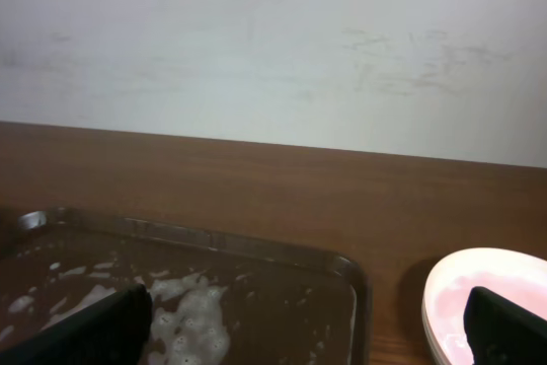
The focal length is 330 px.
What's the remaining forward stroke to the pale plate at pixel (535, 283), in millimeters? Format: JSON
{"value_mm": 179}
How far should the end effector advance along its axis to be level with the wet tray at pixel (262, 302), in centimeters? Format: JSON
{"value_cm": 15.8}
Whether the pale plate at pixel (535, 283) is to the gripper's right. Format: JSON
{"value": true}
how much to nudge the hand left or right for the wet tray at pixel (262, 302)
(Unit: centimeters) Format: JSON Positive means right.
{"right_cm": -4.1}
